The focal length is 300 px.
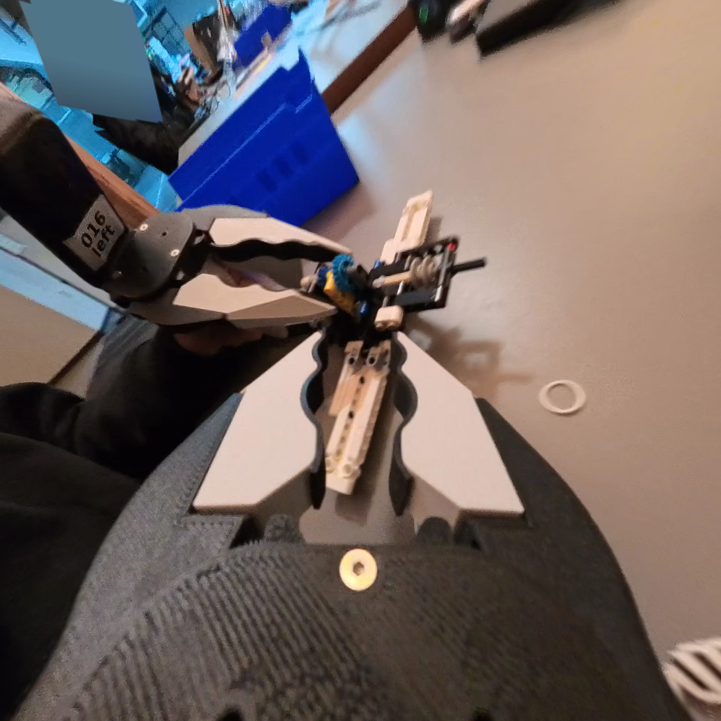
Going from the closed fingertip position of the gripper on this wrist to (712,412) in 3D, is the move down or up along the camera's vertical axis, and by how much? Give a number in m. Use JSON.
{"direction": "down", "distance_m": 0.034}

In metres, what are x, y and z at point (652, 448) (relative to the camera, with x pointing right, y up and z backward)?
(0.118, -0.035, -0.122)

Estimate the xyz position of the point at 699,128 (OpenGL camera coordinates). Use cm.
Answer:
(19.2, 13.2, -17.1)

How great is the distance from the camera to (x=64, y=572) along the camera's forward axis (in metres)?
0.222

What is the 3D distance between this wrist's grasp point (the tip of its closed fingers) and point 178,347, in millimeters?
190

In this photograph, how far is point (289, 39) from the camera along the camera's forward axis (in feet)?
3.509

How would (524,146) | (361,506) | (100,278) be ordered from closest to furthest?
(361,506) < (100,278) < (524,146)

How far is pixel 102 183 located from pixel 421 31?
60.39 inches

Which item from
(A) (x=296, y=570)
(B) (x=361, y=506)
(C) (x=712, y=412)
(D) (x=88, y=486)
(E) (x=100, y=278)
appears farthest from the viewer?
(D) (x=88, y=486)

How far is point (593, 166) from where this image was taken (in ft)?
0.645

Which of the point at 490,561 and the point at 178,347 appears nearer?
the point at 490,561

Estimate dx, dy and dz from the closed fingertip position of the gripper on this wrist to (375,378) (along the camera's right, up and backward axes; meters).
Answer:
(0.009, -0.026, -0.041)

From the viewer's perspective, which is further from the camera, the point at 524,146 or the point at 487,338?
the point at 524,146

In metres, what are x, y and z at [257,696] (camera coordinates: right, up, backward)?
(-0.013, -0.042, -0.038)

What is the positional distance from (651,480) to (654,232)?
0.420 feet

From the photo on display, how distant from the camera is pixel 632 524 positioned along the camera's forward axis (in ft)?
0.378

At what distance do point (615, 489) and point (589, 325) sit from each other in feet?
0.259

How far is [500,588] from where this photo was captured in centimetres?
4.8

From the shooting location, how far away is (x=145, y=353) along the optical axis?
0.876ft

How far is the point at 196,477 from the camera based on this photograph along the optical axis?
6.9 cm

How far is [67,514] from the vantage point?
0.248m

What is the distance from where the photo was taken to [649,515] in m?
0.114

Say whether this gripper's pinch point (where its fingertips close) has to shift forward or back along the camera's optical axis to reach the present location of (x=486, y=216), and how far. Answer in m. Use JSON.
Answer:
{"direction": "forward", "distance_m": 0.074}

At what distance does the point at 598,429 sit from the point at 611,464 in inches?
0.58

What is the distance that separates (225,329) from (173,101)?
2204mm

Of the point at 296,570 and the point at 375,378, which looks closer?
the point at 296,570

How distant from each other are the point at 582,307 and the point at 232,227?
0.720ft
